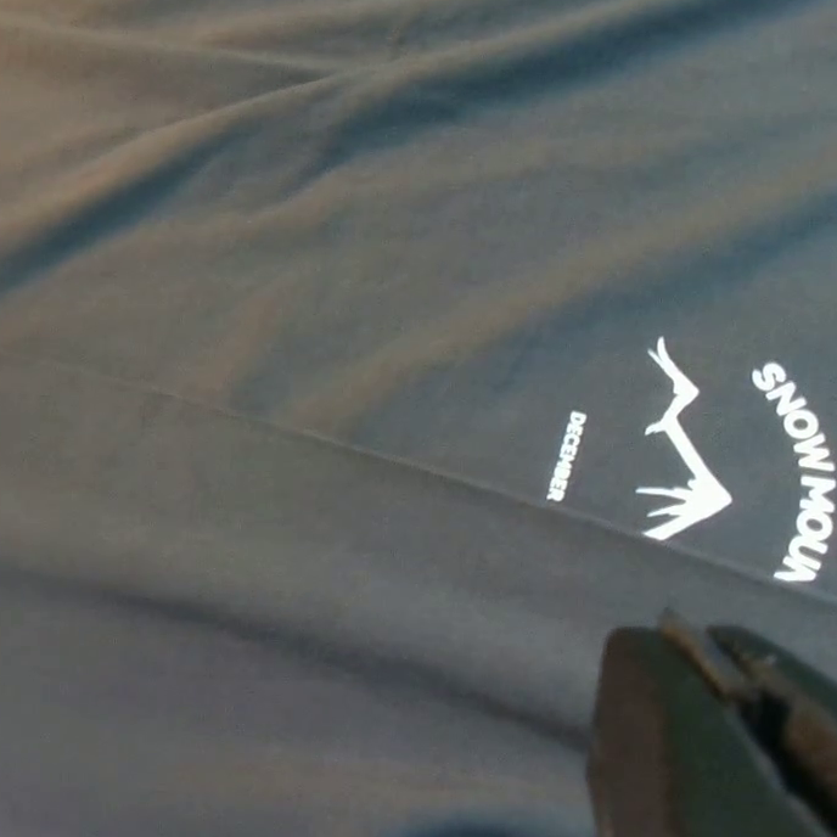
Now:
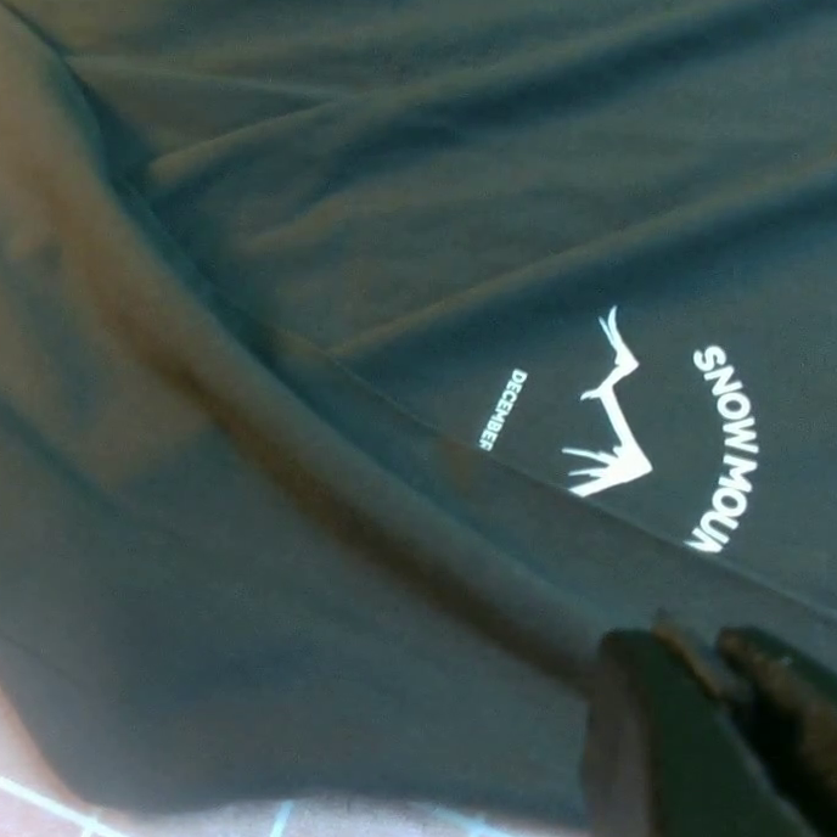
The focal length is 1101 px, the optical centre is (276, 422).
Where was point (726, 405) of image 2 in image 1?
[794, 424]
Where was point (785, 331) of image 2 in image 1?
out of view
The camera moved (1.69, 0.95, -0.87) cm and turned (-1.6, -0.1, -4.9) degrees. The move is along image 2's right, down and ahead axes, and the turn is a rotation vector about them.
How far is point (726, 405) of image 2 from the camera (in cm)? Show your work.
Match in image 1: (794, 424)
Lens distortion: small
With the camera's turn undone = (794, 424) rotated by (1.6, 0.1, 4.9) degrees = (795, 438)
Shift in x = 795 - 726 = 69 px
Pixels from centre = 795 - 276 = 519 px
Depth = (focal length * move right - pixels from centre * move ahead) / shift = (1101 * 1.69 - 519 * (-0.87)) / 69 = (1860.69 - (-451.53)) / 69 = 2312.22 / 69 = 33.5 cm
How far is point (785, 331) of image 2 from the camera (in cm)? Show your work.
Match in image 1: out of view, so can't triangulate
Estimated depth ~ 33.2 cm
